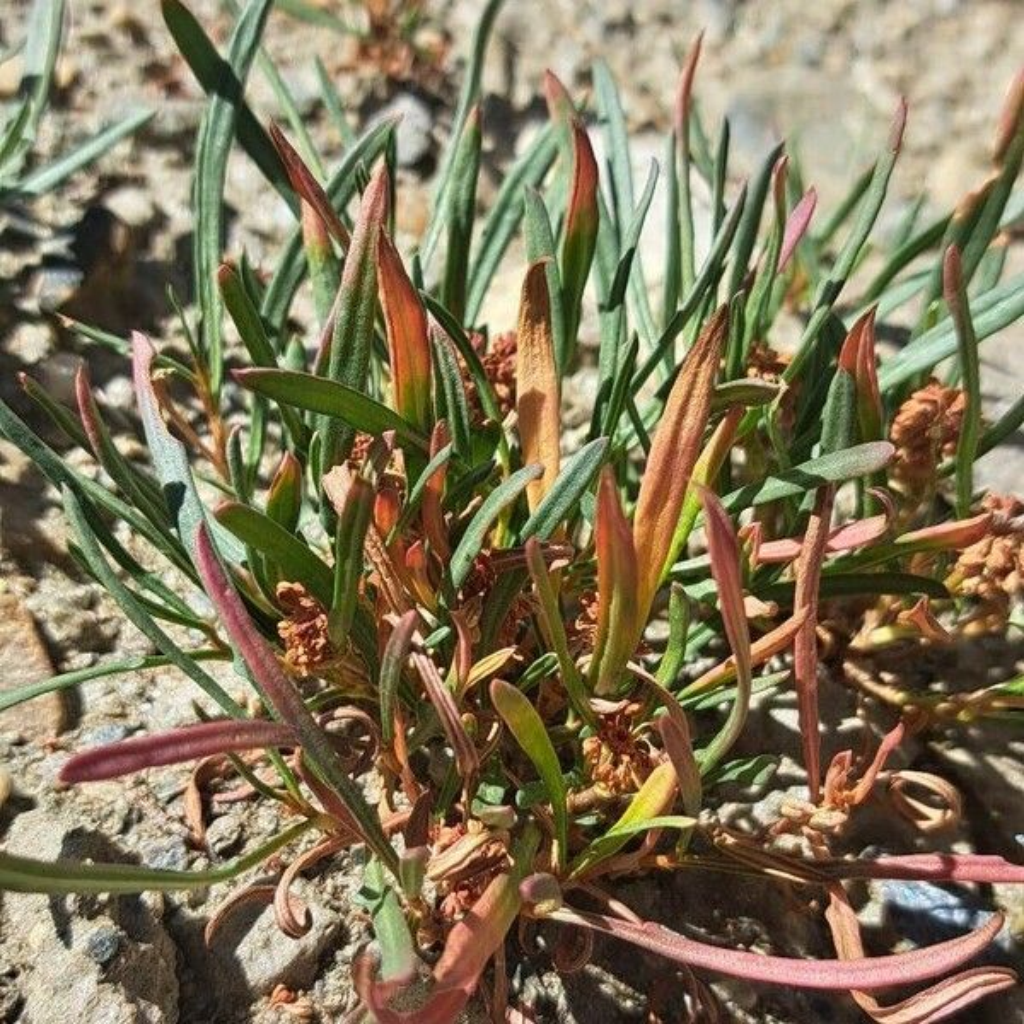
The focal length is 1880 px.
camera to the pink leaf at (797, 966) distance pls
about 180 mm
Estimate how far from the lens the small brown flower at (995, 557) is.
about 206 mm
Which is nearer to us in this shot, the point at (528, 405) or the green leaf at (287, 700)?
the green leaf at (287, 700)
how far the small brown flower at (995, 557) from the green leaf at (287, 700)
about 82 mm
Estimate depth: the point at (958, 570).
about 213 mm
What's the distance from my viewpoint to the point at (538, 338)?
about 202 mm
What's the distance from my viewpoint to the point at (21, 504)?
about 235 mm
